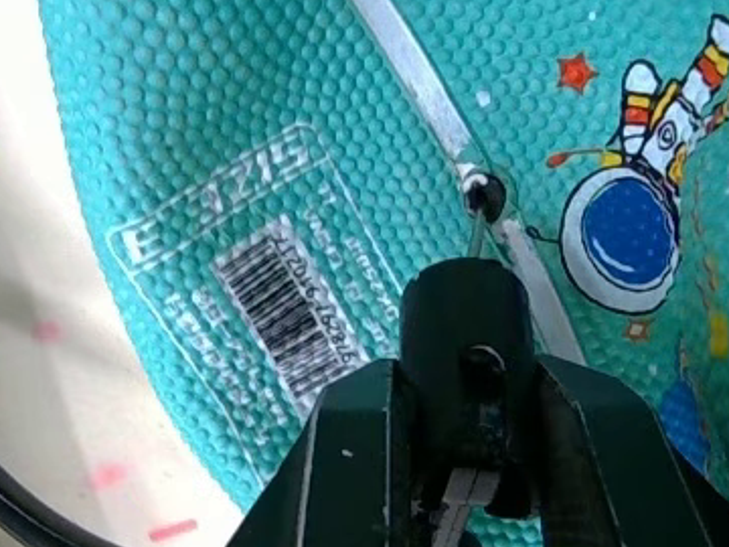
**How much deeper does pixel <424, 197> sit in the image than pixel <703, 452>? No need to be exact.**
4 centimeters

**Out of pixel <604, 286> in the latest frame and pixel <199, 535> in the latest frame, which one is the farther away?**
pixel <199, 535> in the latest frame

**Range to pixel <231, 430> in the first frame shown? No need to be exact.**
11 centimeters

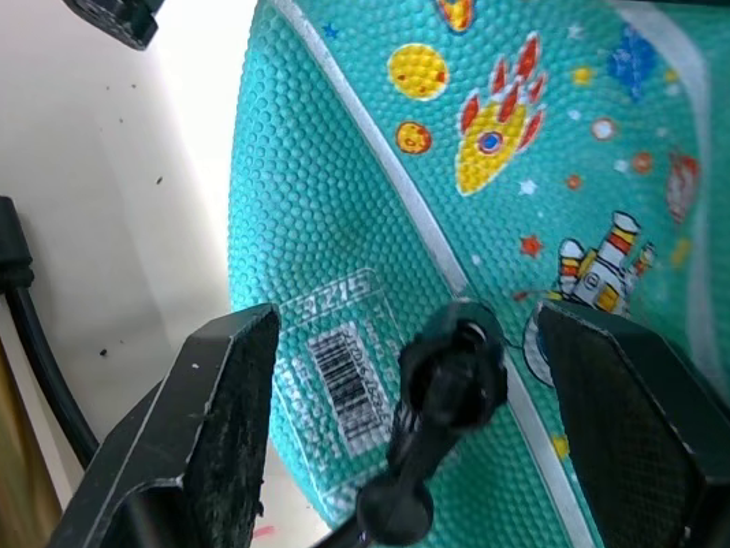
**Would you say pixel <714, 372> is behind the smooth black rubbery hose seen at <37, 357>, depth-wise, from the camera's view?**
no

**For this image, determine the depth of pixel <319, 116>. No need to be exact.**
12 centimeters

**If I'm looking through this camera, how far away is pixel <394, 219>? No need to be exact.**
13 centimeters

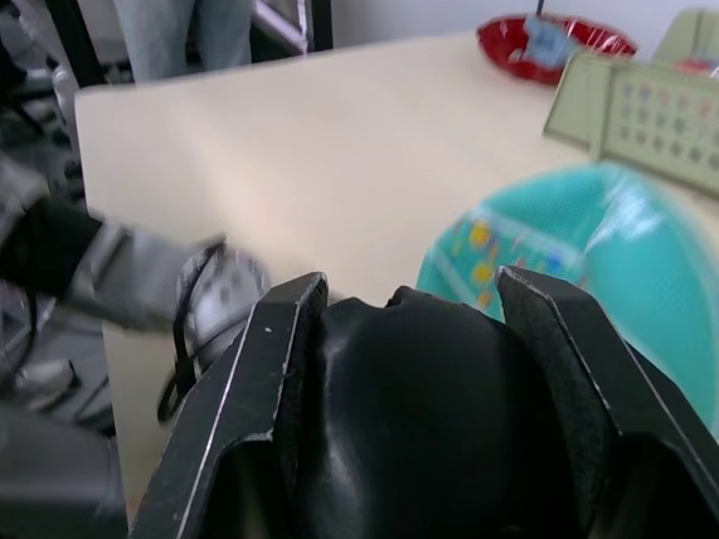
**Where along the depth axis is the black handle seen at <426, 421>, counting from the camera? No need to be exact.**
7 centimeters

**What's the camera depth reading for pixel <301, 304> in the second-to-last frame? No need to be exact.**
12 centimeters

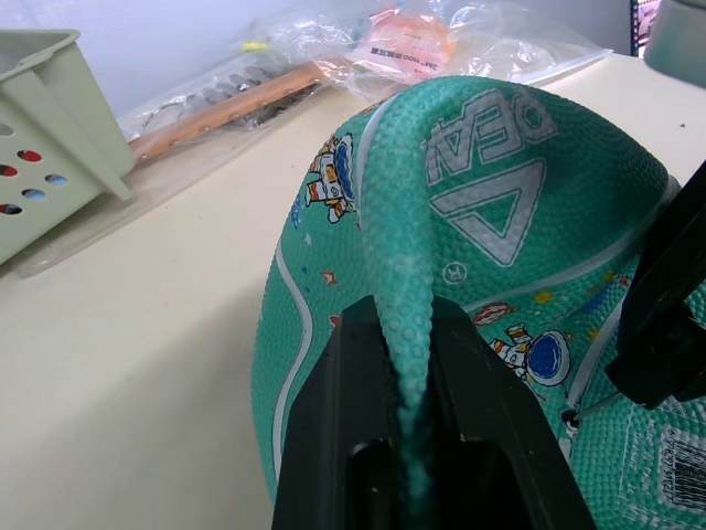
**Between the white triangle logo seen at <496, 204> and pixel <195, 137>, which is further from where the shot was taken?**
pixel <195, 137>

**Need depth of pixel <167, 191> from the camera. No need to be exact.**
35 centimeters

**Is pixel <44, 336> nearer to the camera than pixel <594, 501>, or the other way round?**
pixel <594, 501>

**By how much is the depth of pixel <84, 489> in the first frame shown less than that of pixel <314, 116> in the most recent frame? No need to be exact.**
24 centimeters

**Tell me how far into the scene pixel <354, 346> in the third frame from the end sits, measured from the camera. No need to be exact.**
12 centimeters

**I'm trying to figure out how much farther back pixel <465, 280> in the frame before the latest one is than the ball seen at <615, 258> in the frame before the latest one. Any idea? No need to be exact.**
7 centimeters

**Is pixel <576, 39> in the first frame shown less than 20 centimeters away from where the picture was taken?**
yes

